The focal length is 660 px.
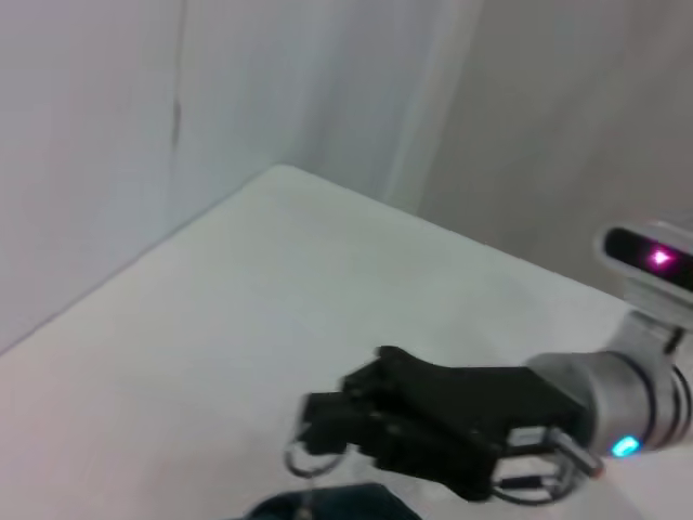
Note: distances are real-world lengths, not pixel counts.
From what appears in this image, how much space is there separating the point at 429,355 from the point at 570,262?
0.981m

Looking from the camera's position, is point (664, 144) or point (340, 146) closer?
point (340, 146)

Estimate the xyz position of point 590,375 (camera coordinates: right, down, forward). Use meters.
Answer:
(0.141, 0.063, 0.375)

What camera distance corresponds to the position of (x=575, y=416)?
0.366 m

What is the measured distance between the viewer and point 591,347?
2.202 ft

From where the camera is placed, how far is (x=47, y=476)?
448mm

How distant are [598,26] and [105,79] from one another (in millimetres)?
1046

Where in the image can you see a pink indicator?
(657,257)

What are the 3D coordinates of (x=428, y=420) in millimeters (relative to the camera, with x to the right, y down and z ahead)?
(44, 80, 333)

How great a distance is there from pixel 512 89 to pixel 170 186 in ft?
3.041

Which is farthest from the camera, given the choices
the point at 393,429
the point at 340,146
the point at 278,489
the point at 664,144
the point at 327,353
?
the point at 664,144

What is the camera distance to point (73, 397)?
500 millimetres

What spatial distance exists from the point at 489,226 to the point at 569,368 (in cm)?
115.2

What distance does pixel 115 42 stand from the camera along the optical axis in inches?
18.01

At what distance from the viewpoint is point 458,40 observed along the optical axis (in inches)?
49.59

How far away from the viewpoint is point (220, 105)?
0.621 m

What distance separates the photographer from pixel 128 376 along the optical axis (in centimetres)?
52.5

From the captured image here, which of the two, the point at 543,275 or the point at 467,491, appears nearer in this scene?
the point at 467,491
